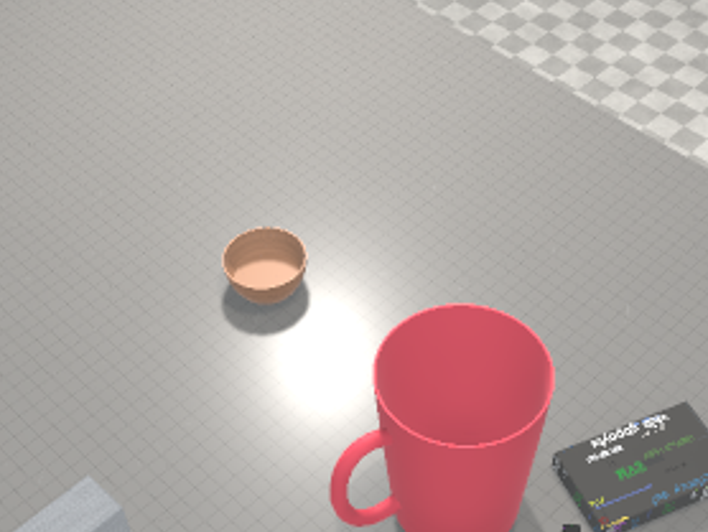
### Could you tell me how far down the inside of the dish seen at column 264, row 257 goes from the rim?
Approximately 2.1 cm.

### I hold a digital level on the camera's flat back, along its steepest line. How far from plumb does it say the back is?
Approximately 47°.

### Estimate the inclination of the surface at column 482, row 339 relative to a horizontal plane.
Approximately 86°.

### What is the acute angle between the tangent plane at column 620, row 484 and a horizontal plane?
Approximately 0°.

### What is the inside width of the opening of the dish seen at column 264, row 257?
Approximately 5.8 cm.

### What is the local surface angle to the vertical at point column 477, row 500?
Approximately 5°.

